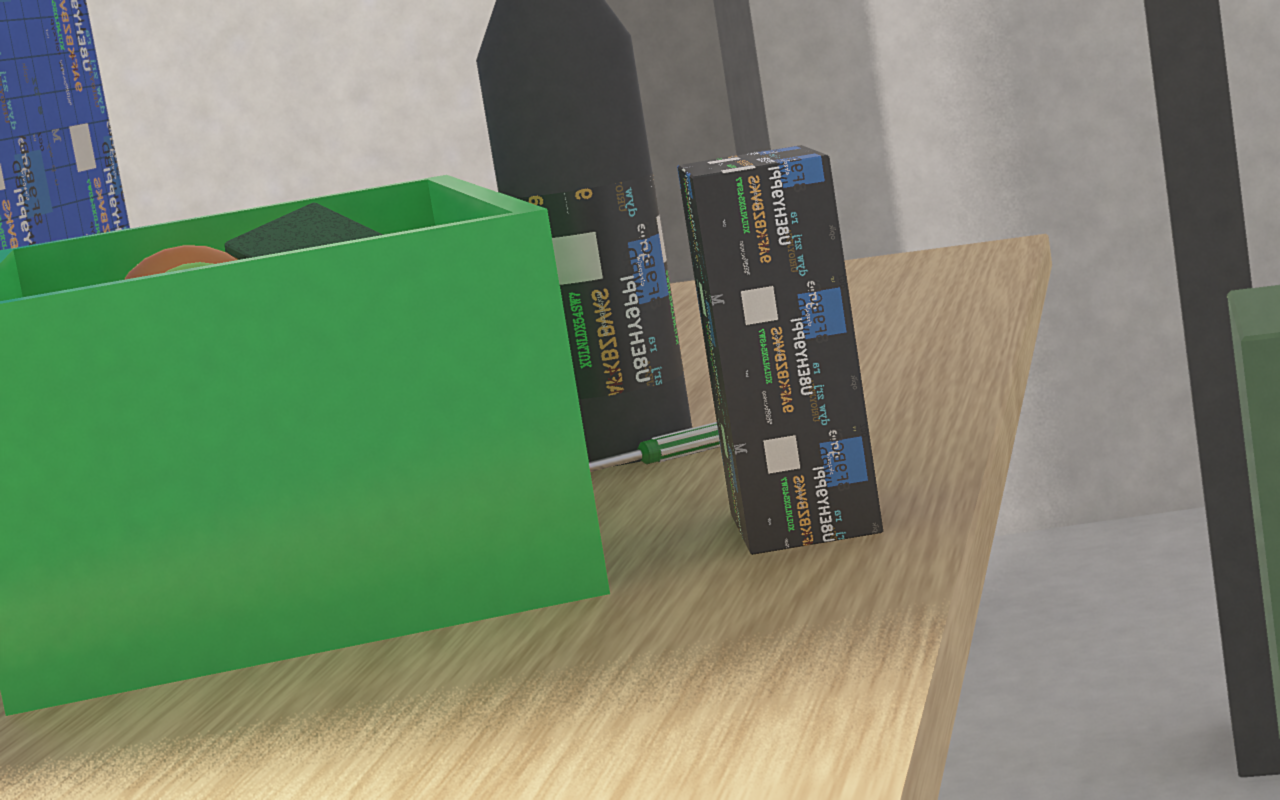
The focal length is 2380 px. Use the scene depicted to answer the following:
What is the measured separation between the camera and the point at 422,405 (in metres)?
1.01

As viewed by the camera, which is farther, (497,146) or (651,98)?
(651,98)

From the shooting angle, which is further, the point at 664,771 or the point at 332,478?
the point at 332,478

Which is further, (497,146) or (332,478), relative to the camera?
(497,146)

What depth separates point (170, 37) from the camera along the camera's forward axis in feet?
15.15

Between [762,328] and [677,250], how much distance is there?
113.10 inches

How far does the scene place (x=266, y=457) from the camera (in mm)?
999

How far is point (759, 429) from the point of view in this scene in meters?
1.06

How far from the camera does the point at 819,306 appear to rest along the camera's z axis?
1.05m

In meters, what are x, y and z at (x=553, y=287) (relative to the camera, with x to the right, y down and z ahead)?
(-0.037, -0.048, 1.013)

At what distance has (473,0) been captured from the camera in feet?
15.00

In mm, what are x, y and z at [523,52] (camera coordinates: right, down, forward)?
(-63, -189, 1289)

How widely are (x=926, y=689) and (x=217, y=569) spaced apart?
1.078ft

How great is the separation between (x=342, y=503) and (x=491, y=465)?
6.5cm

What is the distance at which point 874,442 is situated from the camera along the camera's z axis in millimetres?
1274

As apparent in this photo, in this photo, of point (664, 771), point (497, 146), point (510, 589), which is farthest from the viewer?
point (497, 146)

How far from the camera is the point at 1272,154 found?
4536 mm

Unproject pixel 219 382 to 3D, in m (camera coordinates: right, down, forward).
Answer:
(-0.175, -0.007, 0.991)

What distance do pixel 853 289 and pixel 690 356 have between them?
0.861 ft

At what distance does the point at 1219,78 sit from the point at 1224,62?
21mm

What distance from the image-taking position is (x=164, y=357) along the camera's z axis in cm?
98.5

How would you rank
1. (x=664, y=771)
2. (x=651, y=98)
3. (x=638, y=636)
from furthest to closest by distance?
(x=651, y=98)
(x=638, y=636)
(x=664, y=771)

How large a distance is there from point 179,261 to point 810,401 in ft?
1.05
